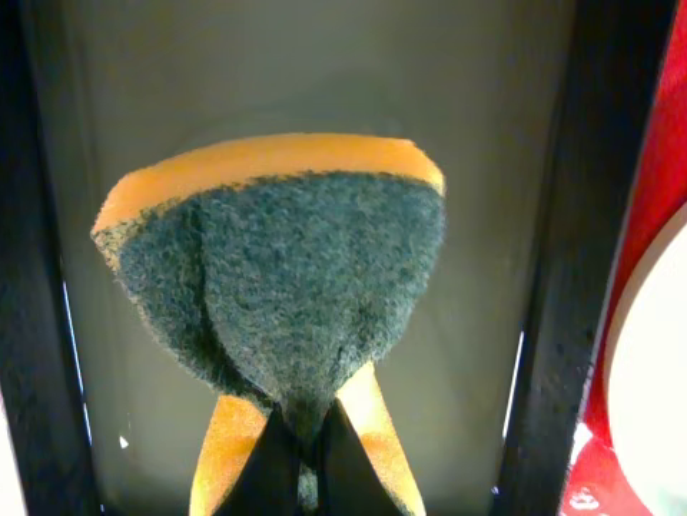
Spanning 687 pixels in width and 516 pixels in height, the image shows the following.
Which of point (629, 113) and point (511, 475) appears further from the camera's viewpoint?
point (511, 475)

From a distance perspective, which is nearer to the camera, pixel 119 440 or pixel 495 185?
pixel 495 185

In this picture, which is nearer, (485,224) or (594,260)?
(594,260)

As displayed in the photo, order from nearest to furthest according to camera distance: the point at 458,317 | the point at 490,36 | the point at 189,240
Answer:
1. the point at 189,240
2. the point at 490,36
3. the point at 458,317

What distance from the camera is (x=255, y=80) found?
0.501 feet

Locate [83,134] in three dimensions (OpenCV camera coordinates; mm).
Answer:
(-91, -44, 157)

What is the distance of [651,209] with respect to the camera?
6.55 inches

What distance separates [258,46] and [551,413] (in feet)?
0.516

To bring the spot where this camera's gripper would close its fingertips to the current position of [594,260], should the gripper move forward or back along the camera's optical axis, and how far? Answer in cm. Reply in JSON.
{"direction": "forward", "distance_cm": 4.4}

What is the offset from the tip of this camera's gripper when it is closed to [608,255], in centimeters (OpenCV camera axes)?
(8.1, -3.4, 3.8)

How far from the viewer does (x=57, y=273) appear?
0.168 metres

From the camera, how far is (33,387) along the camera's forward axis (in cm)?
15.8

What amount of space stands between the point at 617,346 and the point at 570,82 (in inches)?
3.79

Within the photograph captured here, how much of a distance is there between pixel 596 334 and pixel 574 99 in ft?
0.235

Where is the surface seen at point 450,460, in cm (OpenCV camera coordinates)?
(4.4, 8.5, 19.6)

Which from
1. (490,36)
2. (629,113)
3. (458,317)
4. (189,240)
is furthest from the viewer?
(458,317)

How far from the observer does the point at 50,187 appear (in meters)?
0.160

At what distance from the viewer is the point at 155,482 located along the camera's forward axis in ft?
0.661

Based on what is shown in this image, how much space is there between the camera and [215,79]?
0.152 m

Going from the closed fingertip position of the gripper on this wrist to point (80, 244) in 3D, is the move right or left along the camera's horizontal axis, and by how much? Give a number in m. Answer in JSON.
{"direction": "left", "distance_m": 0.092}

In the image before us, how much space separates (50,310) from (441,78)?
16.1cm

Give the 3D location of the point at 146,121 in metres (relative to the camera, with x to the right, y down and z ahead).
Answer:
(-0.068, -0.047, 0.156)

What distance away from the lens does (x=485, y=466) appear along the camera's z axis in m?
0.197

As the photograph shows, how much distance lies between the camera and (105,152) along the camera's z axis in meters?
0.159

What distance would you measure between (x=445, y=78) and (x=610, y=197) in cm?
6.1

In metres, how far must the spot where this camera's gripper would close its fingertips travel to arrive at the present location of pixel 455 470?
0.129

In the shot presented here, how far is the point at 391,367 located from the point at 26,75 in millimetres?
167
